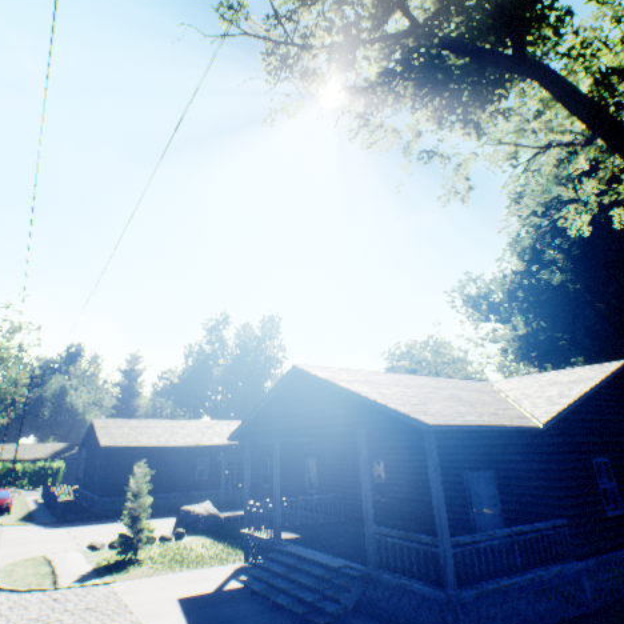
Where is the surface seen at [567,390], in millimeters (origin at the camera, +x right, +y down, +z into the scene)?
(8389, 2490, 15146)

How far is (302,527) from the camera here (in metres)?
18.8

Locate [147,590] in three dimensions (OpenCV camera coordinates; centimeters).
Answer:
(-528, 871, 1411)

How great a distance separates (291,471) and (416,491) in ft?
29.9

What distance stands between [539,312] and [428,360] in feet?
145

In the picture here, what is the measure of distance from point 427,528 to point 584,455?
5979 millimetres

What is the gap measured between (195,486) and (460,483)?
25362 millimetres

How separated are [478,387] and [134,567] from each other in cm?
1510

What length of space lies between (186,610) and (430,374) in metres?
69.1

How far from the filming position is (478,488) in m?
15.4

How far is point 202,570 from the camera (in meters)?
16.4

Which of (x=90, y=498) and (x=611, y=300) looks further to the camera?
(x=90, y=498)

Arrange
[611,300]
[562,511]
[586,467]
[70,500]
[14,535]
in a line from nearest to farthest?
[562,511] → [586,467] → [14,535] → [611,300] → [70,500]

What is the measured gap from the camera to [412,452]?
17710 mm

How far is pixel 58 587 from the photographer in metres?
14.0

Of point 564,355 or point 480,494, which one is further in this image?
point 564,355

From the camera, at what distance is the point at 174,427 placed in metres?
37.9

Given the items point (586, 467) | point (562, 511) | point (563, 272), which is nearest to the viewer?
point (562, 511)

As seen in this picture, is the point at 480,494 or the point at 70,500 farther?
the point at 70,500

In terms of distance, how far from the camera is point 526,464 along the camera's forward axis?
1405 centimetres

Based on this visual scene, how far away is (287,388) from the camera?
16.5m

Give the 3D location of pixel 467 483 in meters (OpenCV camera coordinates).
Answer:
(5.22, 5.75, 15.69)

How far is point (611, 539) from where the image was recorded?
13884 mm
